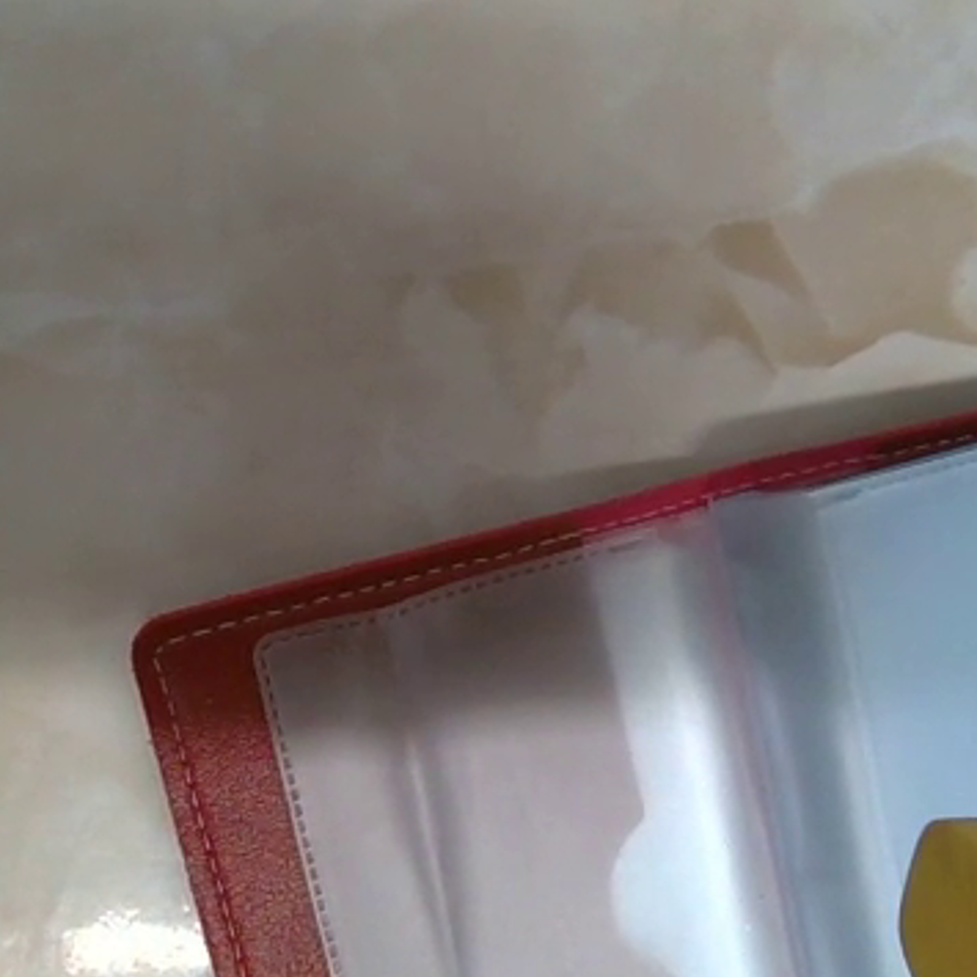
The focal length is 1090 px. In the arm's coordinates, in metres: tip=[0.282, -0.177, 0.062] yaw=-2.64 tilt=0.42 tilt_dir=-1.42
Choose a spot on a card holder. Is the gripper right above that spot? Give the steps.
Card holder: pixel (213, 766)
Spot straight below the gripper: (338, 711)
Gap right in the image ~ -0.016 m
Gap up in the image ~ -0.007 m
Image right, in the arm's axes = (cos(yaw), sin(yaw)) = (cos(-2.64), sin(-2.64)) = (-0.877, -0.481)
Image up, in the arm's axes = (-sin(yaw), cos(yaw)) = (0.481, -0.877)
Move = gap right * image right + gap up * image up = -0.016 * (-0.877, -0.481) + (-0.007) * (0.481, -0.877) = (0.011, 0.014) m
Target = tip + move = (0.282, -0.177) + (0.011, 0.014) = (0.293, -0.163) m
Distance to move = sqrt(0.011**2 + 0.014**2) = 0.018 m
Lined up (within 0.02 m)? 0.018 < 0.02, so yes
